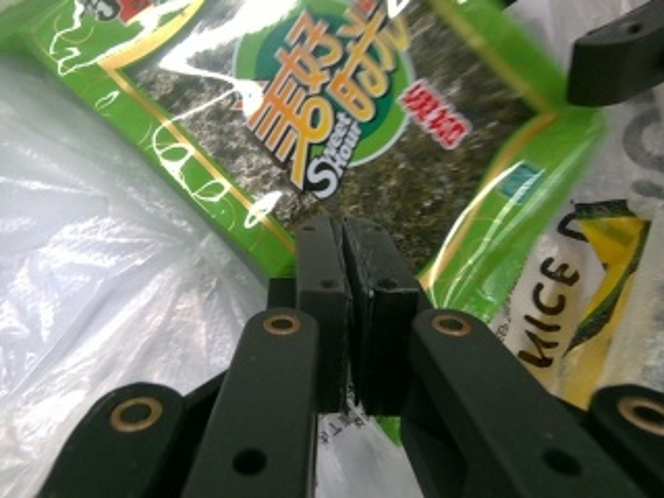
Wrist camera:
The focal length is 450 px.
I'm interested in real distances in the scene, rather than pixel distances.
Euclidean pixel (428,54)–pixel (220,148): 6.6cm
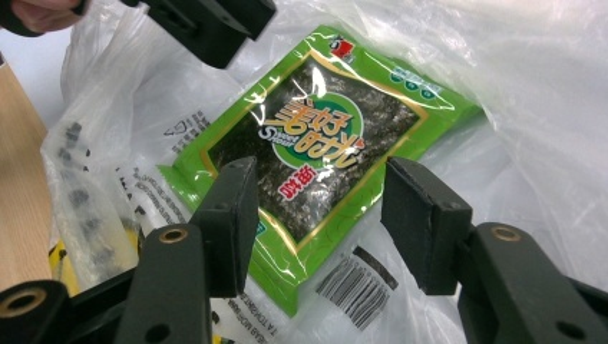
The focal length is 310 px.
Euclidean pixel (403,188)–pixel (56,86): 34.3cm
